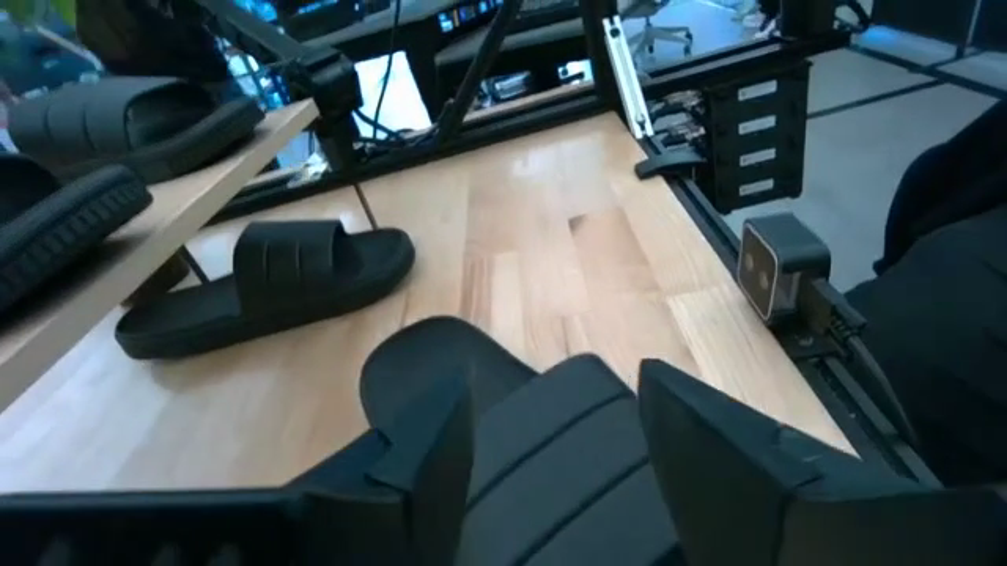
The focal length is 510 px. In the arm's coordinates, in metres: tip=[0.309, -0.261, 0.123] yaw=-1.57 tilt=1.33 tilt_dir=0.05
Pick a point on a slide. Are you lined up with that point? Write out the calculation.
Slide: pixel (520, 411)
Where the gripper would land if it went straight down: below the image
Error right in the image ~ -0.022 m
Error up in the image ~ 0.062 m
Image right, in the arm's axes = (cos(yaw), sin(yaw)) = (cos(-1.57), sin(-1.57)) = (0.001, -1.000)
Image up, in the arm's axes = (-sin(yaw), cos(yaw)) = (1.000, 0.001)
Move = error right * image right + error up * image up = -0.022 * (0.001, -1.000) + 0.062 * (1.000, 0.001) = (0.062, 0.022) m
Goal = tip + move = (0.309, -0.261) + (0.062, 0.022) = (0.371, -0.239) m
Distance to move = sqrt(0.062**2 + 0.022**2) = 0.066 m
Lined up (within 0.02 m)? 0.066 >= 0.02, so no
